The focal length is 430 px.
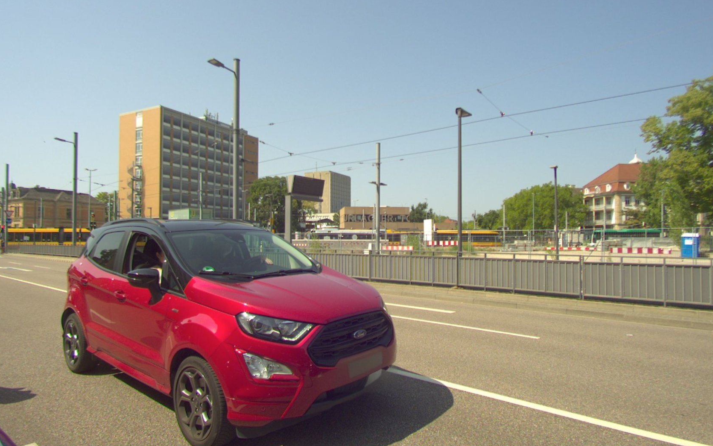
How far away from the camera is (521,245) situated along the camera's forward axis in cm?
6201

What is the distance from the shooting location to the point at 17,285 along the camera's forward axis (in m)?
12.9

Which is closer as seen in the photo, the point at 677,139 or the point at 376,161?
the point at 376,161

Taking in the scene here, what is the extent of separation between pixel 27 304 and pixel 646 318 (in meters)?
12.7

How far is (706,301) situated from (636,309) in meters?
1.08

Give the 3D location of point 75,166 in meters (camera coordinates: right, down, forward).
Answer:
(-20.60, -4.05, 30.24)

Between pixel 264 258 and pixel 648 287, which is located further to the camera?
pixel 648 287

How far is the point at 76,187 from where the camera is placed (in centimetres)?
3022

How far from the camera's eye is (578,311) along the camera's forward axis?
29.3 feet

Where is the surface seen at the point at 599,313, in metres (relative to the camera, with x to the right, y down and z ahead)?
(4.77, 1.73, 8.64)

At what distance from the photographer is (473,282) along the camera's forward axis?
10897mm

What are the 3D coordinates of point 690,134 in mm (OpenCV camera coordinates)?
(38914, -10047, 52087)

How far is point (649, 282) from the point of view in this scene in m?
8.71

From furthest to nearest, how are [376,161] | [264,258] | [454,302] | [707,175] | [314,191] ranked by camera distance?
[707,175]
[376,161]
[314,191]
[454,302]
[264,258]

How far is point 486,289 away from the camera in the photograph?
421 inches

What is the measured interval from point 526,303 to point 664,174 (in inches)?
2002

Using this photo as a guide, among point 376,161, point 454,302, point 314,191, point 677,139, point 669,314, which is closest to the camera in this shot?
point 669,314

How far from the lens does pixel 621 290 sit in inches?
353

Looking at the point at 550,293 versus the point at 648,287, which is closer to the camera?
the point at 648,287

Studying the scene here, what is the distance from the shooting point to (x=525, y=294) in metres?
10.1

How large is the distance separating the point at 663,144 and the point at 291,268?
60461mm

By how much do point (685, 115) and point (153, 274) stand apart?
59.9m

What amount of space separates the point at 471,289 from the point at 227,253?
8122 millimetres
